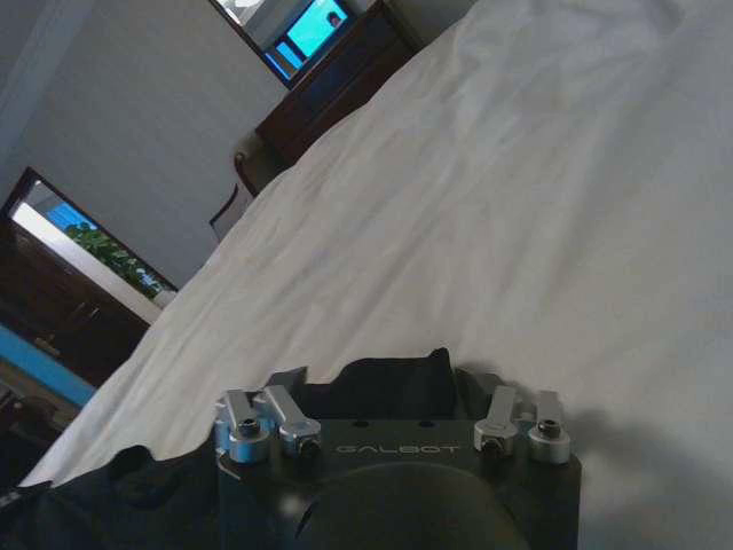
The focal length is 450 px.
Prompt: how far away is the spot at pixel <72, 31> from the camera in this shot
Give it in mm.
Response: 3191 mm

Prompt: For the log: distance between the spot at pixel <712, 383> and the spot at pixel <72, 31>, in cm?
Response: 416.9 cm

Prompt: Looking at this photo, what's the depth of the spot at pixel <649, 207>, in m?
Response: 0.172 m

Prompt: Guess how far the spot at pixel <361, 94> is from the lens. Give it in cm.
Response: 272.0 cm

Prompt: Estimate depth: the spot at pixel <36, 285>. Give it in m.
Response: 4.120 m

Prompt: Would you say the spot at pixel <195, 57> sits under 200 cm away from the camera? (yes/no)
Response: no

